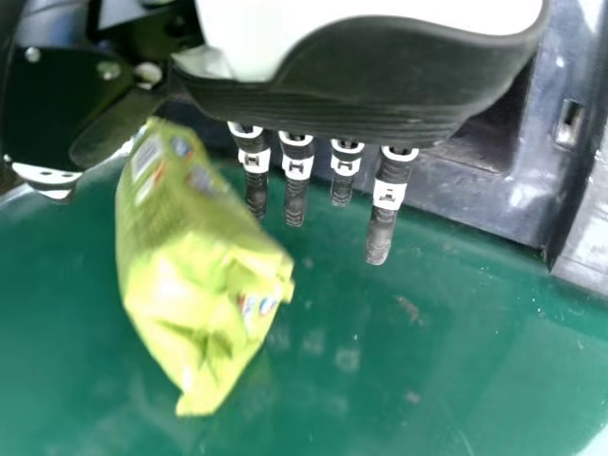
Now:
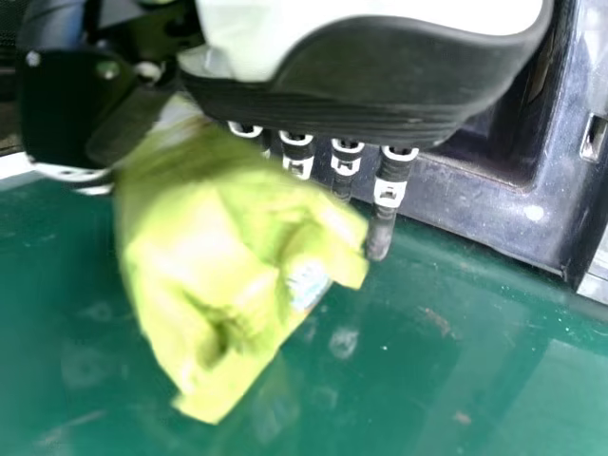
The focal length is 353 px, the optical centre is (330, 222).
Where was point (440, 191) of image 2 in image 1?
[423, 179]
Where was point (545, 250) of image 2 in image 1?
[525, 231]
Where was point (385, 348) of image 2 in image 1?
[357, 334]
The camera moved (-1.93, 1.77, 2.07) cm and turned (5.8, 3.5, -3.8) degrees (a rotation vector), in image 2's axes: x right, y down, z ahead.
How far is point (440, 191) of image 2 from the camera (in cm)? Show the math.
Same point in image 1: (423, 179)
Lens distortion: small
Without the rotation = (423, 179) rotated by (-5.8, -3.5, 3.8) degrees = (401, 221)
Parallax in x = 401 − 440 = -39 px
Pixels from centre = 401 − 330 = 71 px
Depth = (focal length × move right − pixels from centre × move ahead) ÷ parallax = (353 × (-1.93) − 71 × 2.07) ÷ (-39) = (-681.29 − 146.97) ÷ (-39) = -828.26 ÷ (-39) = 21.2 cm
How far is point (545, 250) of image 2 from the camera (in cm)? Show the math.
Same point in image 1: (525, 231)
Lens distortion: too large to triangulate
Depth by eye ≈ 18.9 cm
